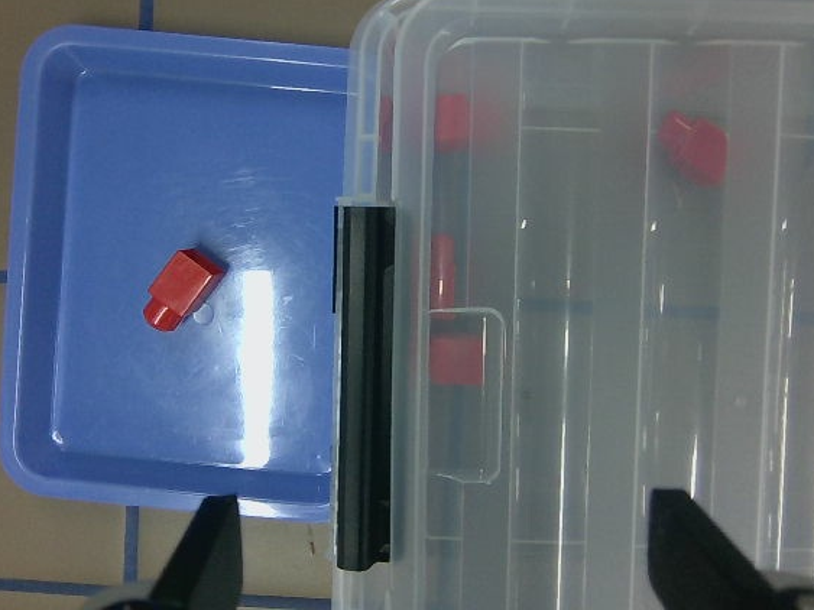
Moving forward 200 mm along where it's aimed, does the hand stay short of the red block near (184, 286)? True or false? True.
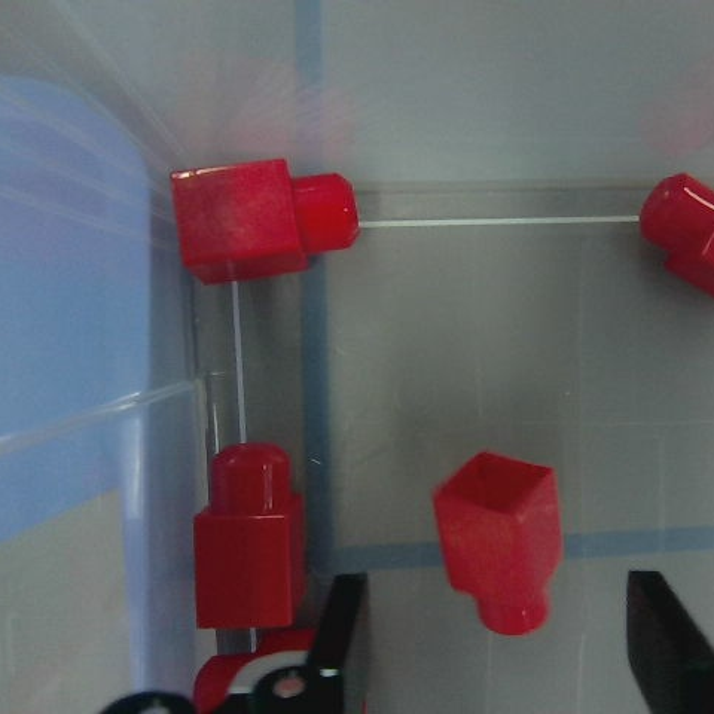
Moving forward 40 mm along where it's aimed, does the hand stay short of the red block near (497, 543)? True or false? True.
